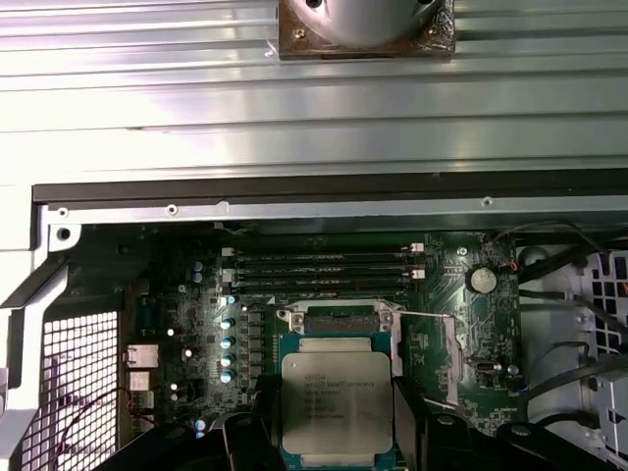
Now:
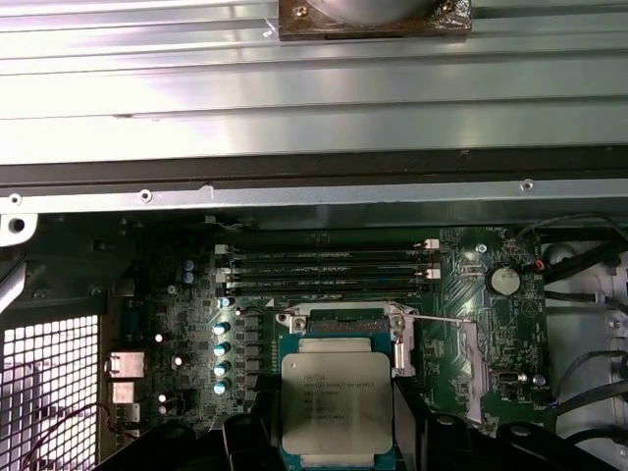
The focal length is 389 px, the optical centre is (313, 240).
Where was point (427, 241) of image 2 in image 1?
[413, 245]
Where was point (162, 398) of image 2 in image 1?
[173, 387]
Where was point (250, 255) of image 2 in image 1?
[253, 257]
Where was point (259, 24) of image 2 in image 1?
[260, 44]
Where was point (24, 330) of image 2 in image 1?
[59, 323]
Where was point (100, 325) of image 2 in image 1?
[119, 320]
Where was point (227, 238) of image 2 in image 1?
[232, 242]
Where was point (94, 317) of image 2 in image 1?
[114, 313]
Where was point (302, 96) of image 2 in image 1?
[300, 111]
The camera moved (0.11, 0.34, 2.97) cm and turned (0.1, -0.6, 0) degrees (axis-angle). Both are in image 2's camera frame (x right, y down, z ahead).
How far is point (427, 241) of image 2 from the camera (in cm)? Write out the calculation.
Match in image 1: (413, 245)
Lens distortion: small
With the camera's turn undone = (413, 245) rotated by (-0.1, 0.6, 0) degrees = (417, 246)
Disparity in x = 417 - 427 = -10 px
Pixels from centre = 417 - 313 = 104 px
Depth = (focal length * move right - pixels from centre * move ahead) / disparity = (389 * 0.11 - 104 * 2.97) / (-10) = (42.79 - 308.88) / (-10) = -266.09 / (-10) = 26.6 cm
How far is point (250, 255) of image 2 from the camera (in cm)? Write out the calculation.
Match in image 1: (253, 257)
Lens distortion: small
With the camera's turn undone = (253, 257) rotated by (-0.1, 0.6, 0) degrees = (257, 258)
Disparity in x = 257 - 250 = 7 px, too small to triangulate
Depth by eye ~ 28.6 cm
